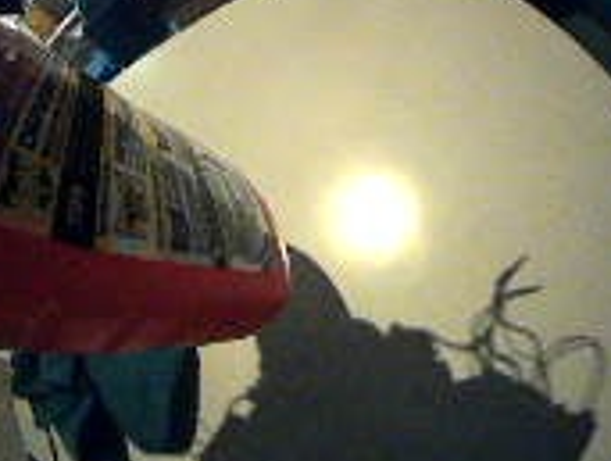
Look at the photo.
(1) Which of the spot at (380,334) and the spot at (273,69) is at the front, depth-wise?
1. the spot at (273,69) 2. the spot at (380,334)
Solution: 2.
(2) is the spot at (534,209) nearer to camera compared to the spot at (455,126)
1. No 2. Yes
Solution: 2.
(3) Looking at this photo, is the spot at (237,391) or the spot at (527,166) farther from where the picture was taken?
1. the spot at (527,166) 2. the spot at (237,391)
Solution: 2.
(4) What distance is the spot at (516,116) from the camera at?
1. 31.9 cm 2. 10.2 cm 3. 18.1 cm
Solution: 3.
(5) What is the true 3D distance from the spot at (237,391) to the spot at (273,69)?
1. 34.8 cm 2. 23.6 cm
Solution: 1.
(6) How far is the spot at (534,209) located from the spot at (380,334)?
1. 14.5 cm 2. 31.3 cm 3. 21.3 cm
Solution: 1.
